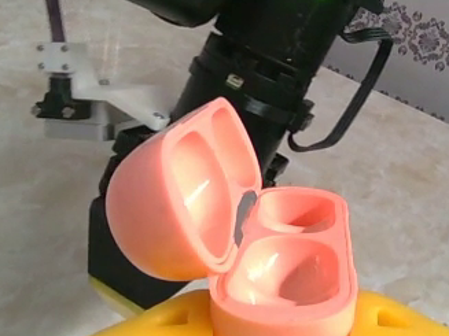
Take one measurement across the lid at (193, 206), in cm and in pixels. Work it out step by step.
Real size ≈ 2.1 cm
Edges: (154, 137), (228, 268)
Size in pixels = √((228 - 154)² + (268 - 137)²) = 150 px
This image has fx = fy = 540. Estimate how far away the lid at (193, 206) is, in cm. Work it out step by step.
Depth = focal length × real size / size in pixels = 540 × 2.1 / 150 = 7.6 cm
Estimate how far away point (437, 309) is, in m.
0.451
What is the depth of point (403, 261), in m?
0.490
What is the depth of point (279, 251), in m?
0.086
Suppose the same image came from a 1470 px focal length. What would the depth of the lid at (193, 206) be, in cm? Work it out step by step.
Depth = focal length × real size / size in pixels = 1470 × 2.1 / 150 = 20.6 cm
